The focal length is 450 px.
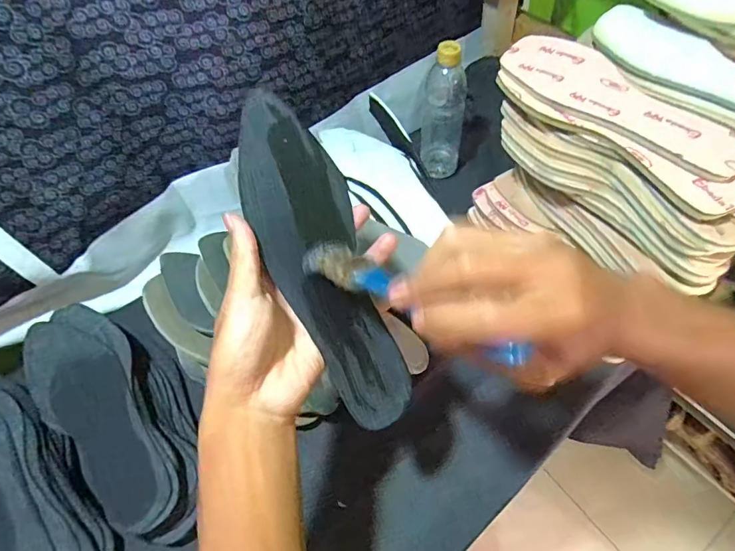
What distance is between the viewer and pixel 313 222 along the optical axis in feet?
1.03

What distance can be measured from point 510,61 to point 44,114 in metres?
0.55

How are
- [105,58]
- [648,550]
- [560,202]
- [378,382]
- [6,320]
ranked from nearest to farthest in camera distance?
[378,382] → [560,202] → [105,58] → [6,320] → [648,550]

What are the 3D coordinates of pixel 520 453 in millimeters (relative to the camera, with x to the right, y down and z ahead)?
(157, 182, 456)

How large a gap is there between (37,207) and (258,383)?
53.3 centimetres

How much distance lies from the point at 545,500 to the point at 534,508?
3.7 cm

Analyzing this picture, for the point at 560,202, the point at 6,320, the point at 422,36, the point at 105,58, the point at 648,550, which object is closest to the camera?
the point at 560,202

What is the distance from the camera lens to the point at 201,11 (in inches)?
23.48

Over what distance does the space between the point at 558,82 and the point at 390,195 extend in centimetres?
23.0

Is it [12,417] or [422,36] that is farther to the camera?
[422,36]

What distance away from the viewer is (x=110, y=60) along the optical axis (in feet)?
1.95

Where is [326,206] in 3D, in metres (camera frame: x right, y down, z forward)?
(-0.028, -0.049, 0.321)

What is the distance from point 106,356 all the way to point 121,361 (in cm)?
1.7

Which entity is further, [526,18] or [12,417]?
[526,18]

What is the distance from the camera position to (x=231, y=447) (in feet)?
0.88

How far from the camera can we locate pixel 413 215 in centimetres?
54.7

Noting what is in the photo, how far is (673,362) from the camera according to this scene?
0.25 metres

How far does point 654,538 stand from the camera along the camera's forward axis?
106.9cm

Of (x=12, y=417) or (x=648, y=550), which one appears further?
(x=648, y=550)

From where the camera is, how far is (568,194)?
44.4 centimetres

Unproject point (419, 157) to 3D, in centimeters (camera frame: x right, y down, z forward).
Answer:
(7.9, -17.6, 67.0)

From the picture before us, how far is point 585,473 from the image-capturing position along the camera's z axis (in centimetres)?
116.1

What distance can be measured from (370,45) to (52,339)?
65.2cm
